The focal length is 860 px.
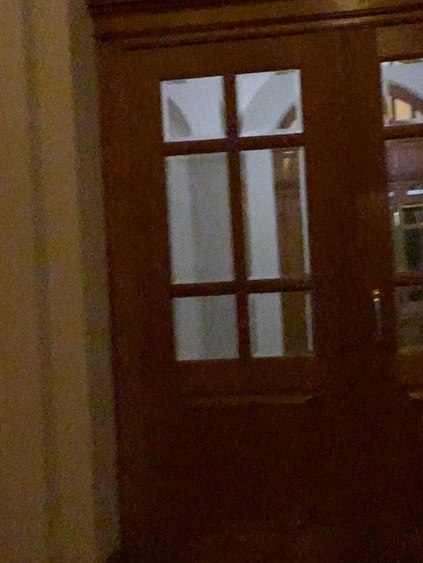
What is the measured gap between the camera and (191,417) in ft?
13.7

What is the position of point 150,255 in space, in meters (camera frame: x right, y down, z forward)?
(-0.29, -0.13, 4.18)

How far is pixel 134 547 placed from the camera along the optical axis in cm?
419

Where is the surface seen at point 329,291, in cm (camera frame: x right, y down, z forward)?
(55, 5, 403)

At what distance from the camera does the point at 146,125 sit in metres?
4.19

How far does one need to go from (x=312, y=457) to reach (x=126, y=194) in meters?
1.54

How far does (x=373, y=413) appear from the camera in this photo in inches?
158

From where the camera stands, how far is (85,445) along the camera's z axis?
389cm

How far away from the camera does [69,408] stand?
386cm

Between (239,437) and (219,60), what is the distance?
1.81 metres

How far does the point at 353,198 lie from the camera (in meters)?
4.01

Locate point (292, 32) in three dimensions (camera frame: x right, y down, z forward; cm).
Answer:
(38, -118, 404)

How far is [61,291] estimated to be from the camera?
3.90m

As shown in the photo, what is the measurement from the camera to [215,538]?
4.14 m
